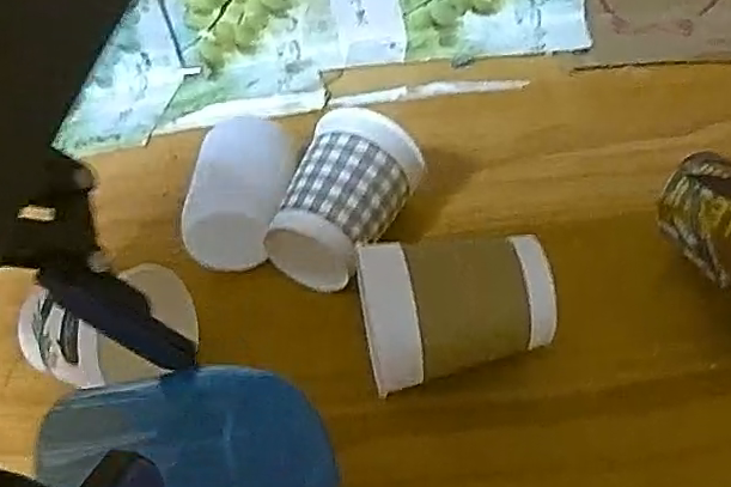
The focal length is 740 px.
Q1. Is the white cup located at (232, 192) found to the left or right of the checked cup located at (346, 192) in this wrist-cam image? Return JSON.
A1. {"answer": "left"}

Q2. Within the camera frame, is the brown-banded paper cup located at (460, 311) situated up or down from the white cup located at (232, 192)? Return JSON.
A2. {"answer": "down"}

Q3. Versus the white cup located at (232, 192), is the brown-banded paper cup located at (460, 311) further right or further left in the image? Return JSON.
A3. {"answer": "right"}

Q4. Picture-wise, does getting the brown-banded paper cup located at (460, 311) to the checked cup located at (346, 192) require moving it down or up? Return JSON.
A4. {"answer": "up"}

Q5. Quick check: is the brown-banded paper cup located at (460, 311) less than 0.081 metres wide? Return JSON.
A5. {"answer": true}

